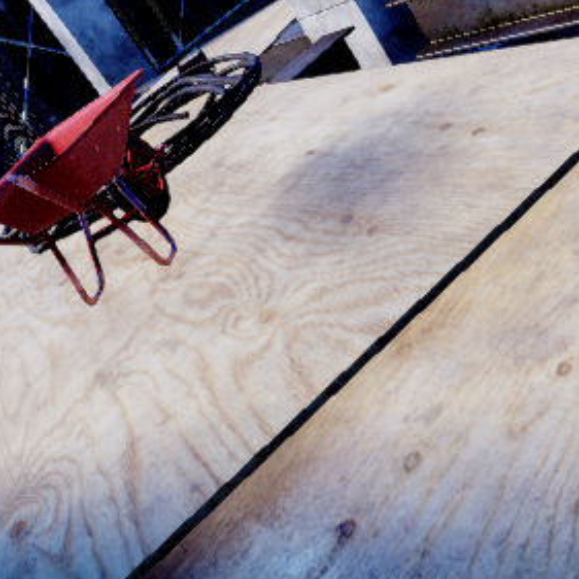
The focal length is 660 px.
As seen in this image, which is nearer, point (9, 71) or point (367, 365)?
point (367, 365)

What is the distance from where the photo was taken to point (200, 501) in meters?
1.22

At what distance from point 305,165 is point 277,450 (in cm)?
117

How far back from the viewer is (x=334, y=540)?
1086 mm

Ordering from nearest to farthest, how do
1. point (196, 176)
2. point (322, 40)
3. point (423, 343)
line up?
1. point (423, 343)
2. point (196, 176)
3. point (322, 40)

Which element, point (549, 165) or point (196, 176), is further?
point (196, 176)

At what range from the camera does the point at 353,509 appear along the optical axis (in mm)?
1113

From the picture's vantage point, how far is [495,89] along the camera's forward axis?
1.86 meters

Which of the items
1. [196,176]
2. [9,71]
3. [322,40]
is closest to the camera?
[196,176]

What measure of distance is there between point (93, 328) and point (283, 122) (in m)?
1.22

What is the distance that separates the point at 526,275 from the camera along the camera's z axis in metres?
1.32

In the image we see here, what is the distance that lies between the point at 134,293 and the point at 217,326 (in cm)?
62

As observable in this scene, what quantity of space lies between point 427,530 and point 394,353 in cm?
40

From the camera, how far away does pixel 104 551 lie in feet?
4.12

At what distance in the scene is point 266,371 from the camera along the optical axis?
1.42m

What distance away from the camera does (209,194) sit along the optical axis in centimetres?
259

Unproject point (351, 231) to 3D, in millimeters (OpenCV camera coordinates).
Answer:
(146, -152, 1689)

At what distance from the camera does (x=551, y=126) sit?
155 centimetres

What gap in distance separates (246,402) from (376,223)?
0.57m

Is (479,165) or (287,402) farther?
(479,165)

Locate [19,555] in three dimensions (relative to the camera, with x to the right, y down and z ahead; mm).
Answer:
(-577, 557, 1394)

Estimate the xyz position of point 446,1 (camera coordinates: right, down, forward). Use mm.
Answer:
(852, -1612, 3659)

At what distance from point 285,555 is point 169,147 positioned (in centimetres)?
296
